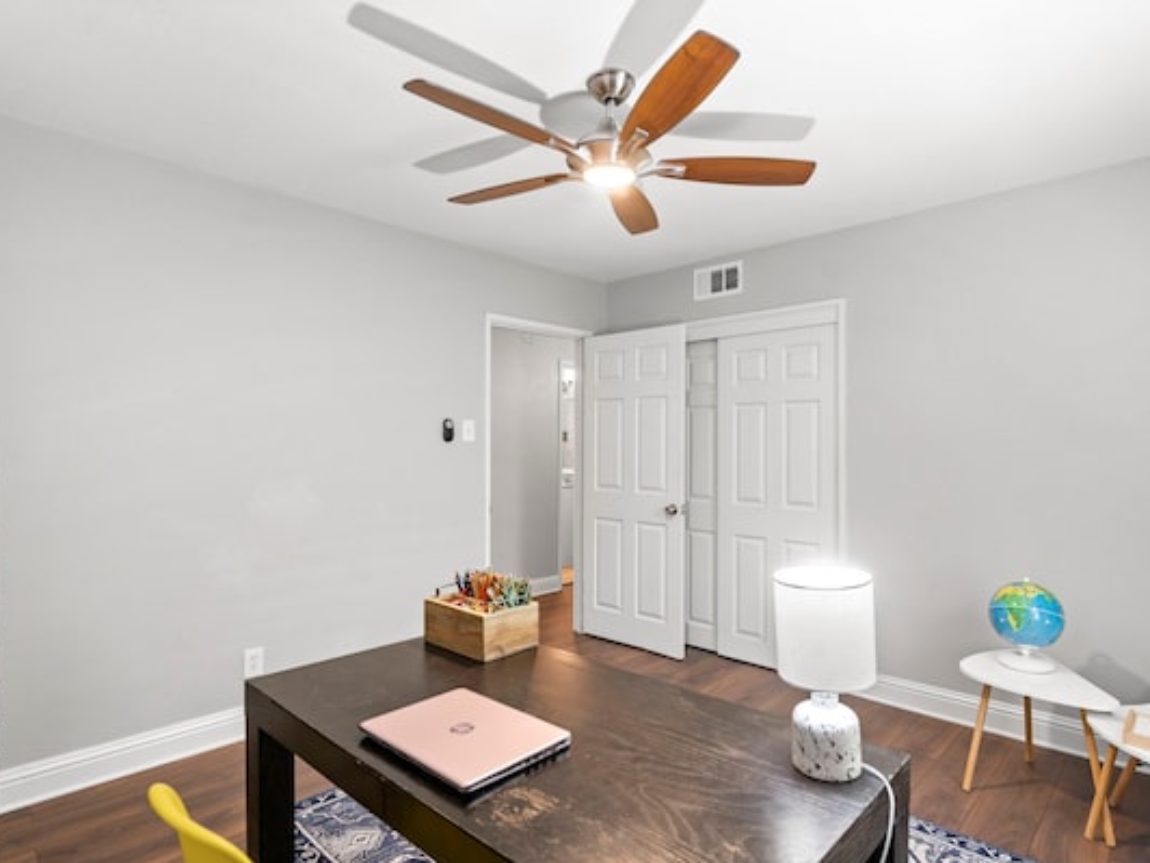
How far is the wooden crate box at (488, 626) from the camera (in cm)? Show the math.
Edge pixels: (423, 628), (540, 633)
Actual size ~ 30.5 cm
Size in pixels = sqrt((540 - 423)**2 + (633 - 628)**2) = 117 px
Focal length ~ 640 px
Depth = focal length * actual size / size in pixels = 640 * 30.5 / 117 = 166.8 cm
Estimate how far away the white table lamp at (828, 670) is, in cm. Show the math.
Edge pixels: (822, 562), (833, 782)
Actual size ~ 39.7 cm
Size in pixels = sqrt((833 - 822)**2 + (782 - 562)**2) = 220 px
Depth = focal length * actual size / size in pixels = 640 * 39.7 / 220 = 115.5 cm
